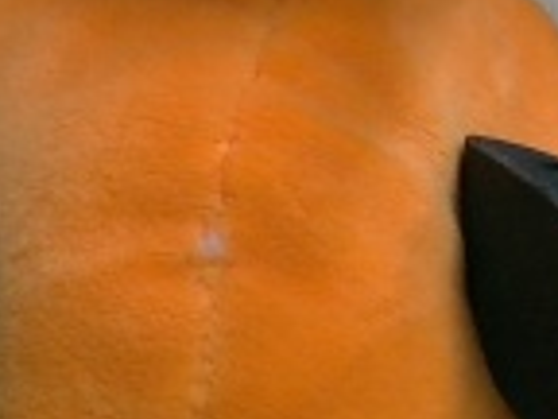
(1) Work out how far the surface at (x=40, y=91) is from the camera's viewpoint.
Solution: 8.7 cm
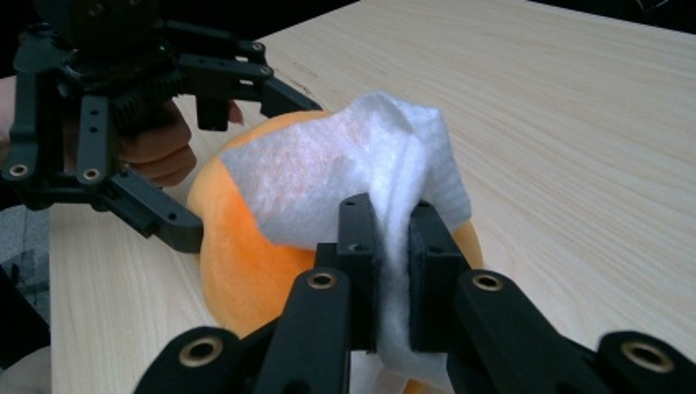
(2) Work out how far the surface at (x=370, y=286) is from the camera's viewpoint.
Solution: 7.4 cm
